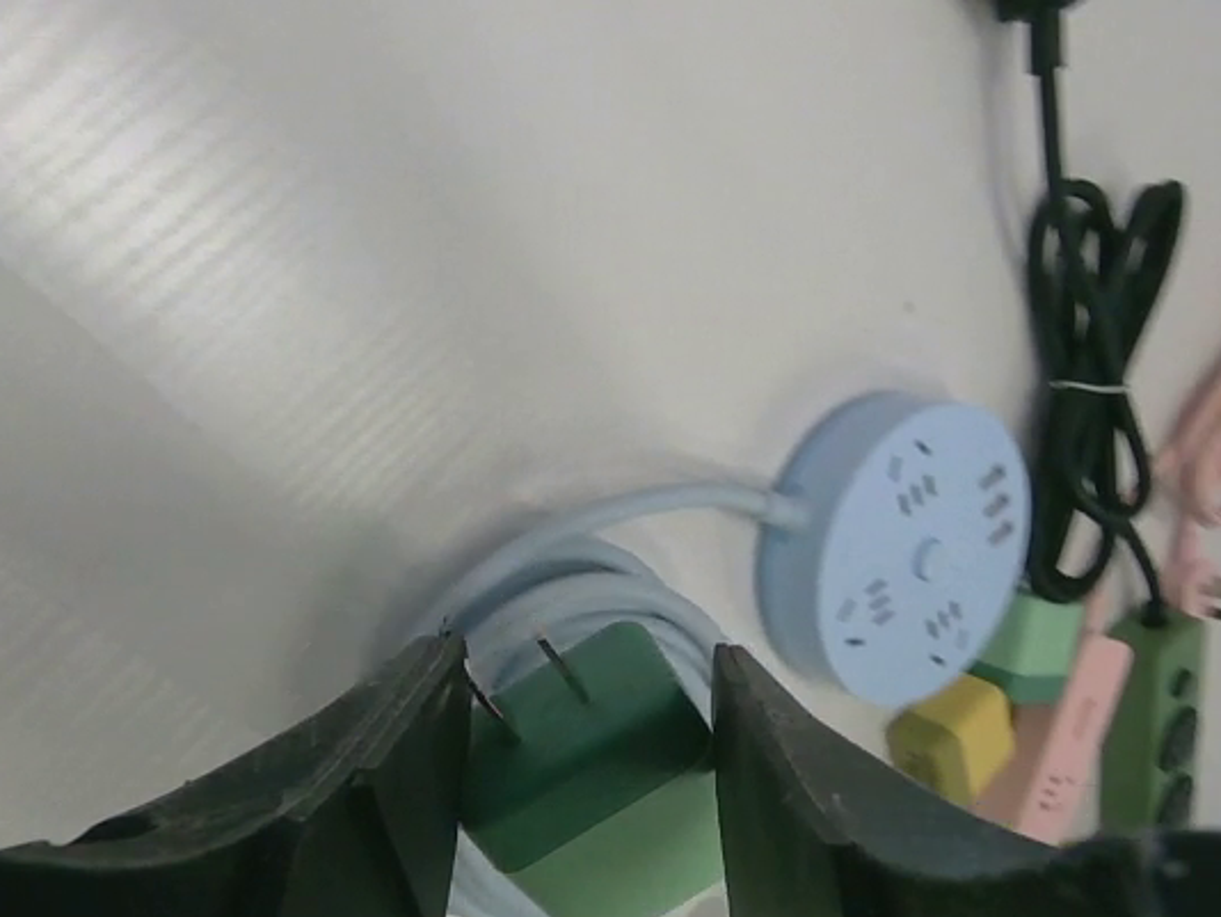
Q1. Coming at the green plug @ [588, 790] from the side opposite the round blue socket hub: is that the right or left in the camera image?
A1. Left

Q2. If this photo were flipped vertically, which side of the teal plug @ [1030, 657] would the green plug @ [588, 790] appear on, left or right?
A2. Left

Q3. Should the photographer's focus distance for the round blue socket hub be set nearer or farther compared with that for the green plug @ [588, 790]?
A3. Farther

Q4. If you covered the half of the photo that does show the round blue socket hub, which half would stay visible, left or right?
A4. Left

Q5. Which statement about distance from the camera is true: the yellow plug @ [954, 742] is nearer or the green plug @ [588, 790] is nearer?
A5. The green plug is nearer

